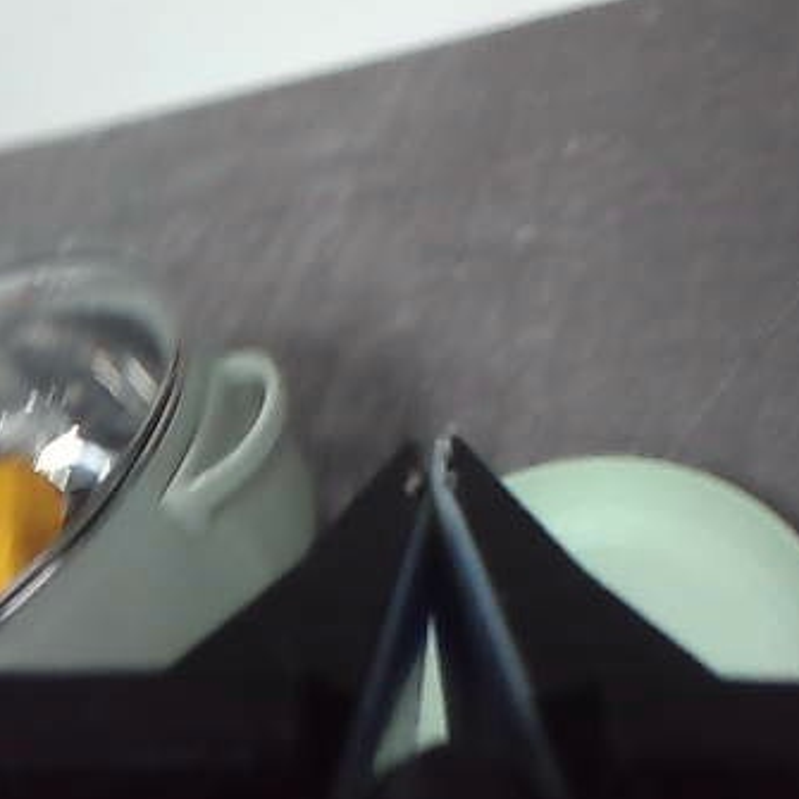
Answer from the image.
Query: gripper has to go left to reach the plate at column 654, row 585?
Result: No
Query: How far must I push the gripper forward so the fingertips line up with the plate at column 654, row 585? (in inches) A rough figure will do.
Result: About 9 in
